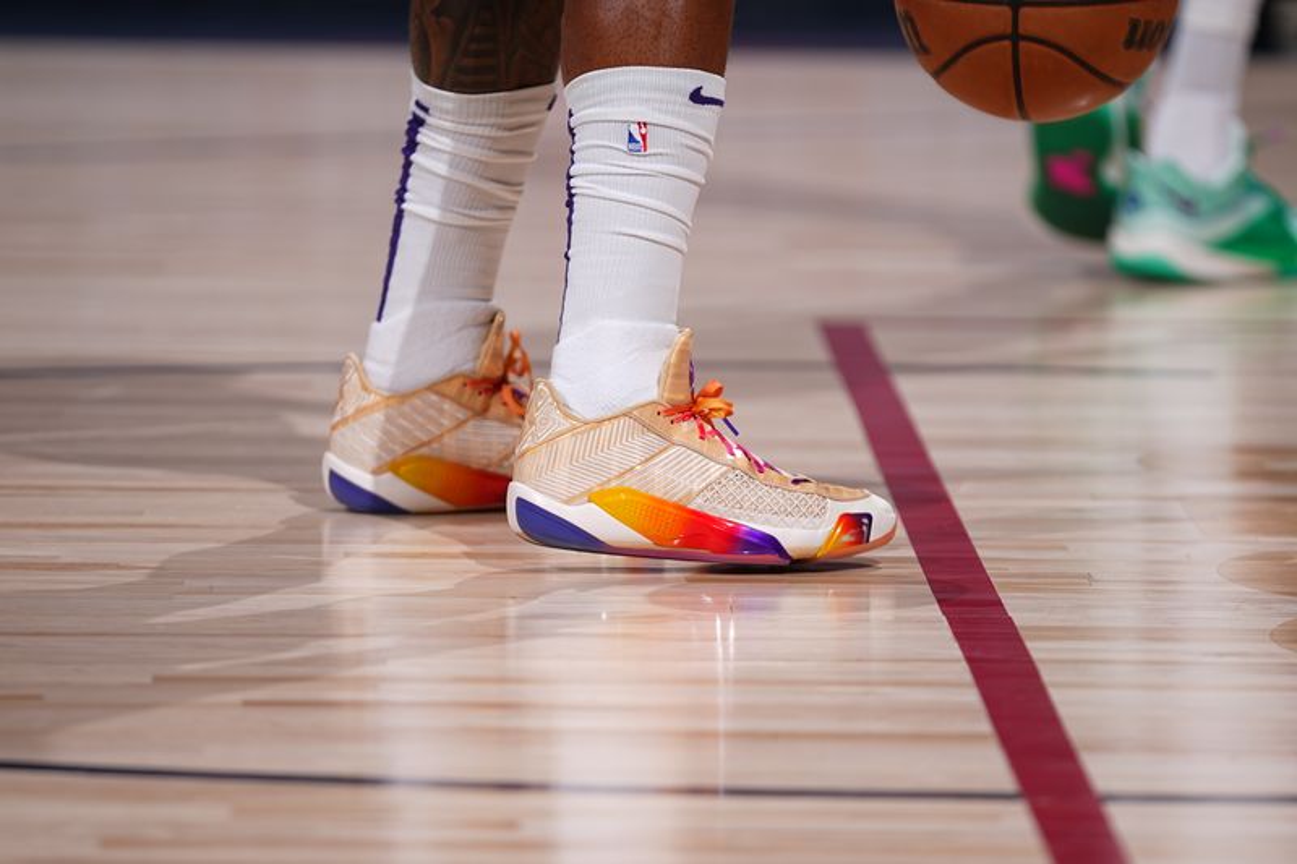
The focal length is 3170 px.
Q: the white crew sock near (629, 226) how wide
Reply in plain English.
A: 0.10 meters wide.
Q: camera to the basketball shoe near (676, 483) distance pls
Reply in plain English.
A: I'd estimate 2.64 meters.
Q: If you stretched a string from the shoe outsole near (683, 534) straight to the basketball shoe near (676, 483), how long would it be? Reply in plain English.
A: ~0.04 meters
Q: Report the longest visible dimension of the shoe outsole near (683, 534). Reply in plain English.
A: It's 0.32 meters long.
